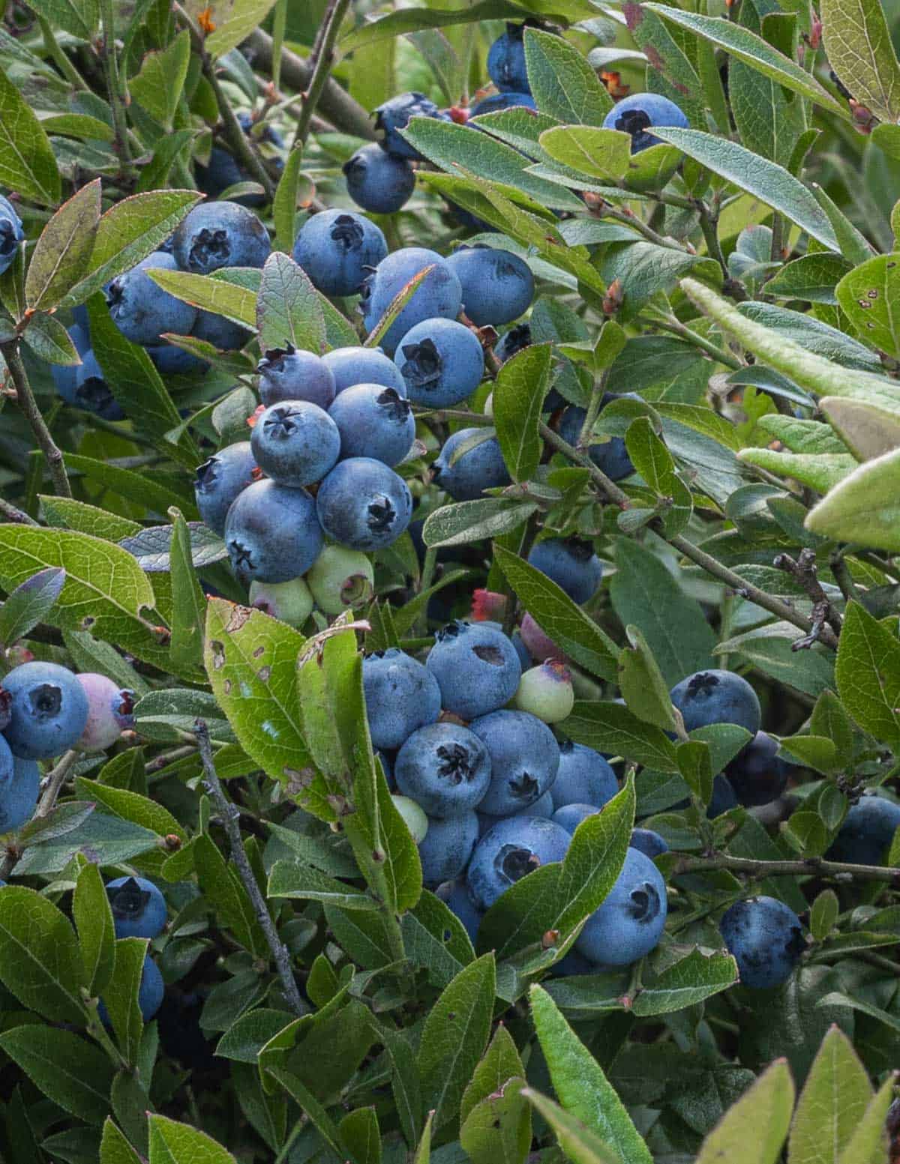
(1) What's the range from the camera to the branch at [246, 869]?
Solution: approximately 23.9 cm
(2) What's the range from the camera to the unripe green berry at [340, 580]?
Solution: approximately 25.3 cm
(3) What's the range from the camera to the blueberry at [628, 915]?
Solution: approximately 24.6 cm
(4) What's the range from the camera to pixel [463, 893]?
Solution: approximately 25.5 cm
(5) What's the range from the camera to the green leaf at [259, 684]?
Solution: approximately 22.0 cm
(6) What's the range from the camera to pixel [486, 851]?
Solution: approximately 24.9 cm
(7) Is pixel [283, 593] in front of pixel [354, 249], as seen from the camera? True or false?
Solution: true
